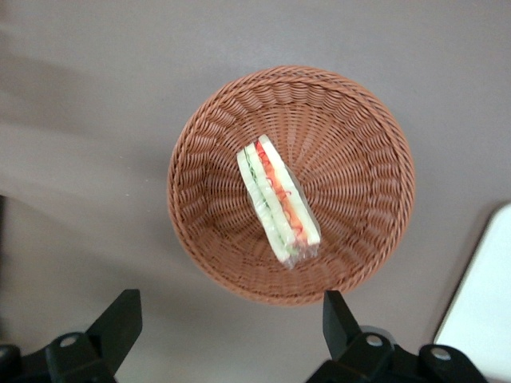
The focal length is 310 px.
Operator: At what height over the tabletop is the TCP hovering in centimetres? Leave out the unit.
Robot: 26.7
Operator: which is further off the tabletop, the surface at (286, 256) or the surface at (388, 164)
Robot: surface at (286, 256)
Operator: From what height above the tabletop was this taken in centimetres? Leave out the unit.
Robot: 41.2
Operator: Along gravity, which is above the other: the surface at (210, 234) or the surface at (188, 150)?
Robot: surface at (188, 150)
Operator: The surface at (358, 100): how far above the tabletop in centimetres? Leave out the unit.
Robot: 6.0
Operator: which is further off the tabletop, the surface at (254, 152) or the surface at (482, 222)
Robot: surface at (254, 152)
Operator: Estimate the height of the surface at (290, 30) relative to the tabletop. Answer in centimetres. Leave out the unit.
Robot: 0.0
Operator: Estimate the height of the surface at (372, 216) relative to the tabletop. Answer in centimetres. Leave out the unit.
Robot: 2.7
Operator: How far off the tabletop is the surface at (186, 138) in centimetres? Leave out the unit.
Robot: 5.6
